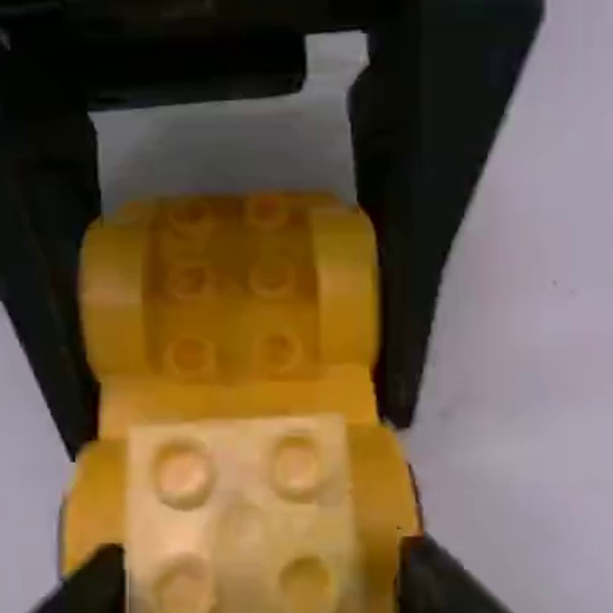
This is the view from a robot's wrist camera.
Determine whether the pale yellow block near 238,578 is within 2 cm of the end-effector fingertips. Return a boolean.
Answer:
true
